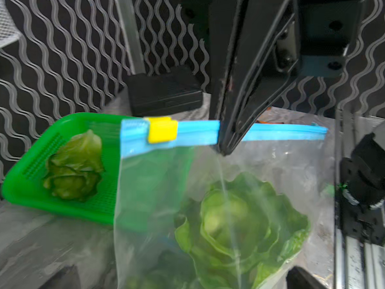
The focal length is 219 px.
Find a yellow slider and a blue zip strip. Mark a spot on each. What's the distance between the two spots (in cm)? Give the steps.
Yellow slider: pixel (163, 130), depth ≈ 10.1 cm
Blue zip strip: pixel (197, 133), depth ≈ 11.2 cm
Difference in the image plane ≈ 1.6 cm
Depth difference = 11.2 − 10.1 = 1.1 cm
Total distance = √(difference in the image plane² + depth difference²) = √(1.6² + 1.1²) = 1.9 cm
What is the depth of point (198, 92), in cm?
68.2
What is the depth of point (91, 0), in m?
0.660
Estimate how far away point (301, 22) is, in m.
0.128
